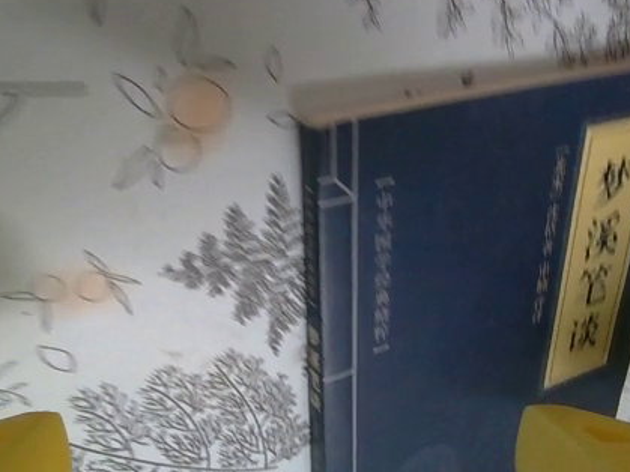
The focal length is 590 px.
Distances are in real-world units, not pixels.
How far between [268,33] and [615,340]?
0.174 metres

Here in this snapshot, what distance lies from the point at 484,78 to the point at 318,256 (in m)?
0.065

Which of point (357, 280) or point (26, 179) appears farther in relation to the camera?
point (357, 280)

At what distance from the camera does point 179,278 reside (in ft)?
0.422

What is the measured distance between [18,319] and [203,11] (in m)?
0.071

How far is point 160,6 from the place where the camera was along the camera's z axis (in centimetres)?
10.6

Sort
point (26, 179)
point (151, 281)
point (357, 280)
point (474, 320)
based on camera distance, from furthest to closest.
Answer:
point (474, 320)
point (357, 280)
point (151, 281)
point (26, 179)

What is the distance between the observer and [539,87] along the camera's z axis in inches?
5.95

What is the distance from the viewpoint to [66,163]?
0.352 ft

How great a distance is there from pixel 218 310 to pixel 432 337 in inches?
2.49

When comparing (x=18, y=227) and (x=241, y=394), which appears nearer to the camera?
(x=18, y=227)

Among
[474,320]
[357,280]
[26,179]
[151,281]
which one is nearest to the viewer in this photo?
[26,179]

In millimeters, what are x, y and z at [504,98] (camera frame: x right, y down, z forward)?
(47, -34, 146)

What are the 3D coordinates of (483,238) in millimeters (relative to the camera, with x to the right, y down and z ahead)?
(45, 1, 162)

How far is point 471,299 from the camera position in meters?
0.169

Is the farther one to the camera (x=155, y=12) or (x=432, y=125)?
(x=432, y=125)

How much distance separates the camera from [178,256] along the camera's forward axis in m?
0.126

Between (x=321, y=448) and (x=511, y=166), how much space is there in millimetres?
93

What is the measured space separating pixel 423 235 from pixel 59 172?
0.287 feet

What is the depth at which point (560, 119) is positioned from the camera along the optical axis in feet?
0.522

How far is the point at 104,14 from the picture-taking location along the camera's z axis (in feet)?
0.332

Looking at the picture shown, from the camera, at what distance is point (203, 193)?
0.407 feet

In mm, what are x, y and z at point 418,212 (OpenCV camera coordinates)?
(25, -6, 146)
